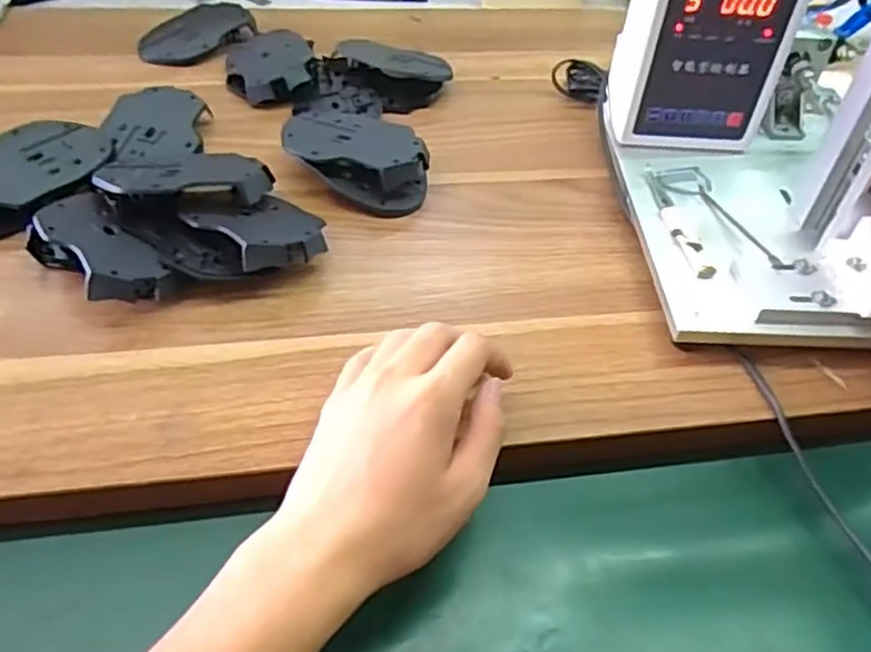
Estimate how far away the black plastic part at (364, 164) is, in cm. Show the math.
Endpoints: (281, 139), (427, 181)
True size ≈ 11.6 cm
Apparent size = √((427 - 281)² + (181 - 139)²) = 152 px
Focal length ≈ 710 px
Depth = focal length × true size / apparent size = 710 × 11.6 / 152 = 54.2 cm
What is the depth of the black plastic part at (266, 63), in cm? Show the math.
Endpoints: (225, 67), (315, 67)
True size ≈ 8.2 cm
Apparent size = 315 - 225 = 90 px
Depth = focal length × true size / apparent size = 710 × 8.2 / 90 = 64.7 cm
